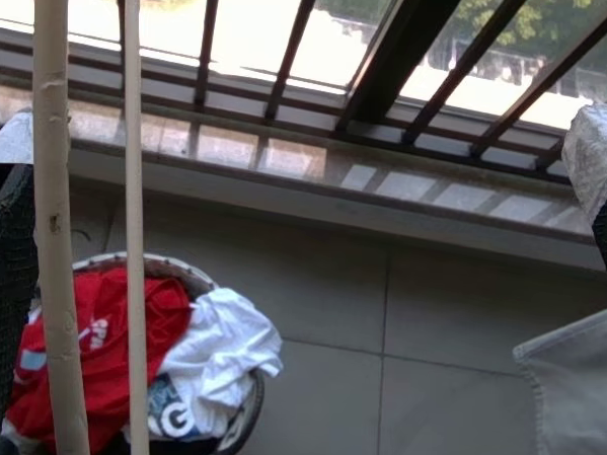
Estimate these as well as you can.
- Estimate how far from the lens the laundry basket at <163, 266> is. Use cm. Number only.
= 101.3
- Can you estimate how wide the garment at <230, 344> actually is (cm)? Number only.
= 12.8
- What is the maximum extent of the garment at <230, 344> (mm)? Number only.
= 204
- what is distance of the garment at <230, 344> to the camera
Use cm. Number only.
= 94.5
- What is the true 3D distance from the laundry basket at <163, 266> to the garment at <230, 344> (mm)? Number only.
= 161
